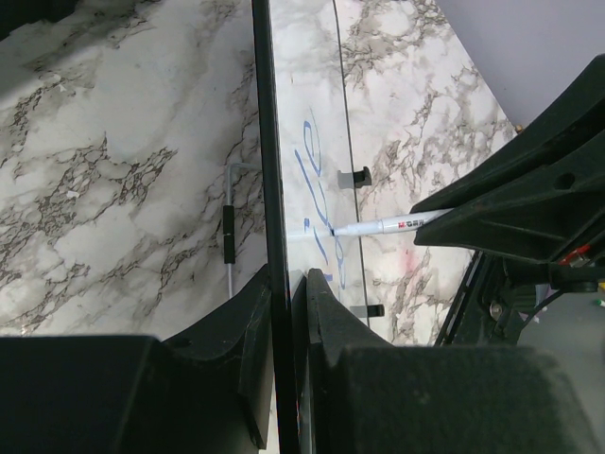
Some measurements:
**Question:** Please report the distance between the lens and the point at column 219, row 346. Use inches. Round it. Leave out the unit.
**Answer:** 3

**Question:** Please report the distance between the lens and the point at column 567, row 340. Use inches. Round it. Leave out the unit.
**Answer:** 26

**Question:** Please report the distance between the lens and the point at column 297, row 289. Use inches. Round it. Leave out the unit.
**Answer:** 5

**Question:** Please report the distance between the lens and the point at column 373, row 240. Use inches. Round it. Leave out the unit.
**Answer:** 18

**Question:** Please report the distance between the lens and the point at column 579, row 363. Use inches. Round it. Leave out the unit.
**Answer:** 27

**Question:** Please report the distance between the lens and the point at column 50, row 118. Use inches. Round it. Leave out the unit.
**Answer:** 11

